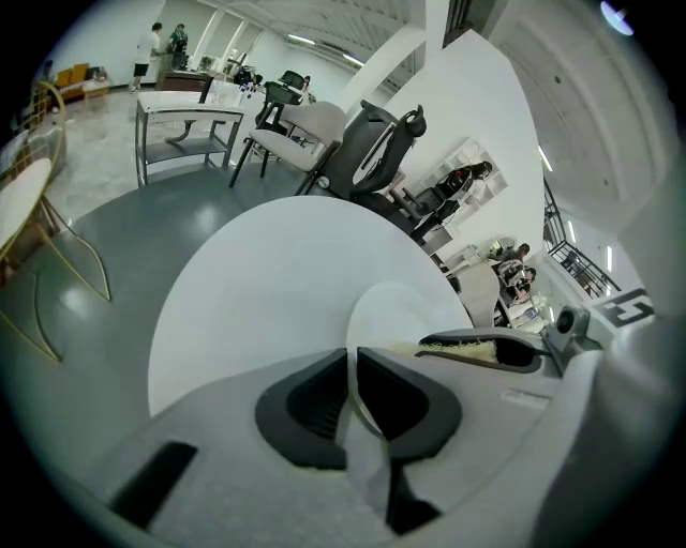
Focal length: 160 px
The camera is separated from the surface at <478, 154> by 1663 mm.
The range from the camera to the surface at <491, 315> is 768 mm.
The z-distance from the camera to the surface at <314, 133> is 855 mm.
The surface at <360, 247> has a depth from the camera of 208 mm.
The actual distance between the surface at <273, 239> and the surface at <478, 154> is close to 2966 mm.
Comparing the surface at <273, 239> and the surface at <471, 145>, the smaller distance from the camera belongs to the surface at <273, 239>.
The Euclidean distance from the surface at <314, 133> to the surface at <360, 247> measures 1102 mm.
